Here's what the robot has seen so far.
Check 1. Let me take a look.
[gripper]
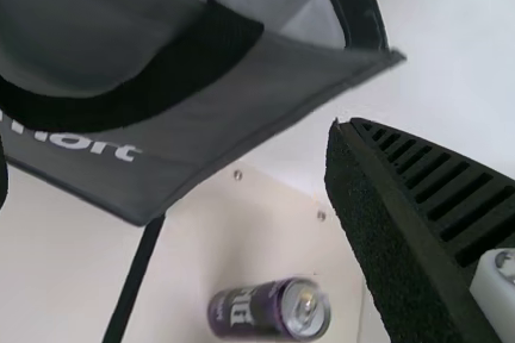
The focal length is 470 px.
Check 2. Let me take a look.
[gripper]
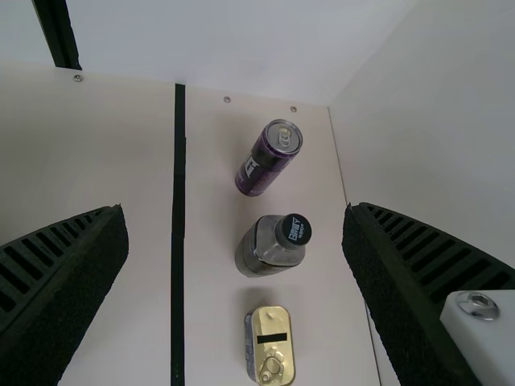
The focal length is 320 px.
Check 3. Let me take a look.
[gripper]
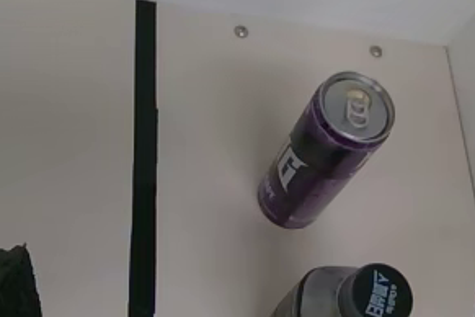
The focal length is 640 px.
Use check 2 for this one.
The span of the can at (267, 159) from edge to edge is 0.054 m.
